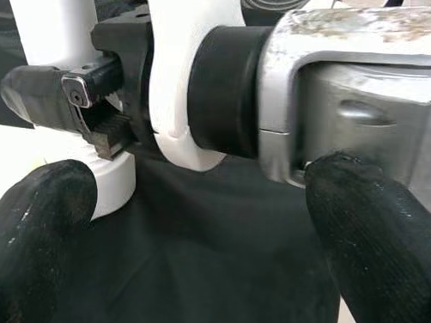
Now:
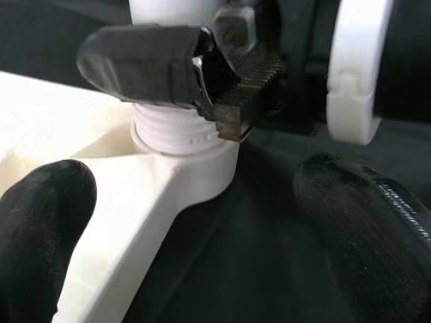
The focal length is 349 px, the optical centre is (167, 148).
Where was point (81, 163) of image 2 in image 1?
on the gripper
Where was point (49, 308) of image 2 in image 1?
on the gripper
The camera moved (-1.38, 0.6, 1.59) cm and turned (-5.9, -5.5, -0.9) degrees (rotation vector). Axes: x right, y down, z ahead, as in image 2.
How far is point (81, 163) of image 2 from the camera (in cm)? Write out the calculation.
In image 1: it moves with the camera, so can't triangulate
Depth ≈ 9.5 cm
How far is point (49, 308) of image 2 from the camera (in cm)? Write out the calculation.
In image 1: it moves with the camera, so can't triangulate
Depth ≈ 6.9 cm
